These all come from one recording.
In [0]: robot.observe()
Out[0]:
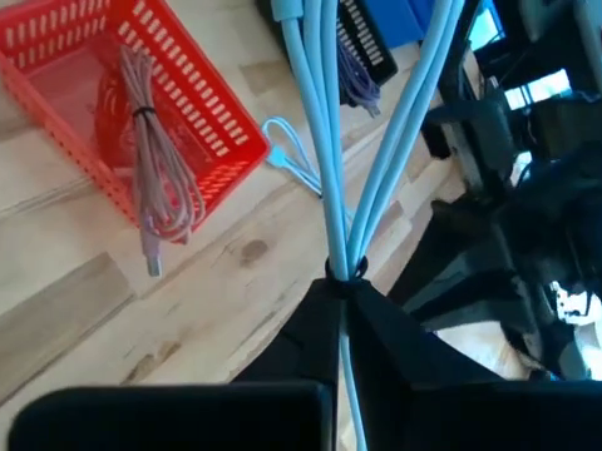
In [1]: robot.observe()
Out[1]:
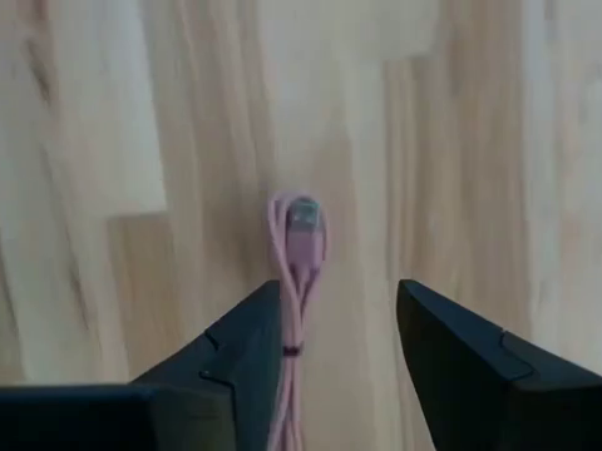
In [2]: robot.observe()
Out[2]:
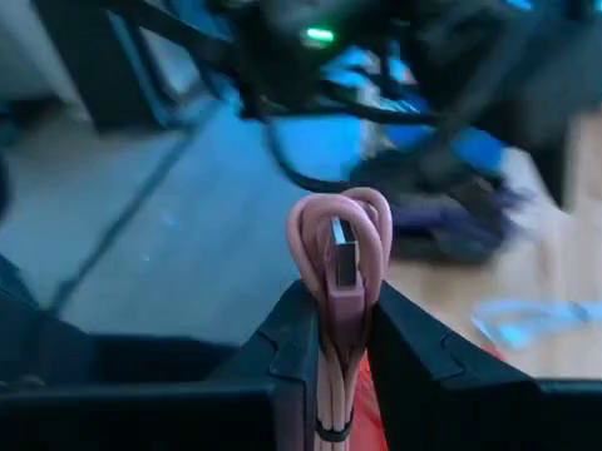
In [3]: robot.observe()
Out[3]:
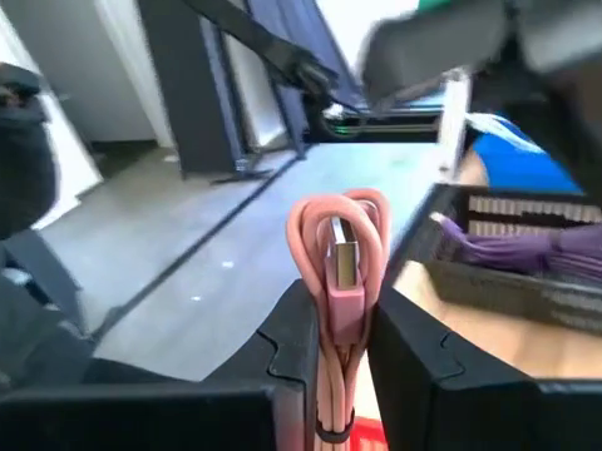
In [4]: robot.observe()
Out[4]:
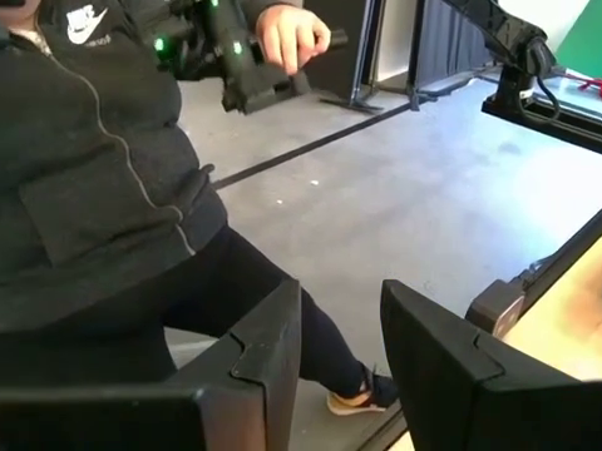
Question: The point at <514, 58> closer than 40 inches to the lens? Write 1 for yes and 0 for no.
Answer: 1

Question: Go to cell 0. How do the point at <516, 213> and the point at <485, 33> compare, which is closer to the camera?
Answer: The point at <516, 213>

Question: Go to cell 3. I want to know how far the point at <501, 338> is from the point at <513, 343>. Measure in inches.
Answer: 0.3 inches

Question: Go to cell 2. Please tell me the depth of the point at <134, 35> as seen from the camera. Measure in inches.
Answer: 98.0 inches

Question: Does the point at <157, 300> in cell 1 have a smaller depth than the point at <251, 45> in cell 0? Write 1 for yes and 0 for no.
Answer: 1

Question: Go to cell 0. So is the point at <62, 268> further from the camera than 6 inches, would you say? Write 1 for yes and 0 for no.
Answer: 1

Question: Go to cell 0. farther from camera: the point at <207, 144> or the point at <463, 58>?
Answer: The point at <463, 58>

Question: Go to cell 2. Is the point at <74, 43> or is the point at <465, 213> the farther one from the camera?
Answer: The point at <74, 43>

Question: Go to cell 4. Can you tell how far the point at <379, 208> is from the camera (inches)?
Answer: 74.1 inches

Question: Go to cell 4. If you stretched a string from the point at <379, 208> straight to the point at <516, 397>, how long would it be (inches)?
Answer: 73.5 inches

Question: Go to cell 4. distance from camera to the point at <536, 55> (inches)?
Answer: 24.8 inches

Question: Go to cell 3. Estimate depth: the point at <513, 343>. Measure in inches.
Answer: 11.2 inches

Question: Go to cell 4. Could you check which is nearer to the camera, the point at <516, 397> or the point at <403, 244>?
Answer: The point at <516, 397>

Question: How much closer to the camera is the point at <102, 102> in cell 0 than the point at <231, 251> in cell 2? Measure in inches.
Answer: 57.2 inches

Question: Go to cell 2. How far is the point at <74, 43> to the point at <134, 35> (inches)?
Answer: 13.4 inches

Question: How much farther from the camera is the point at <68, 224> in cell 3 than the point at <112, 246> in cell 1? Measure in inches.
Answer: 105.0 inches

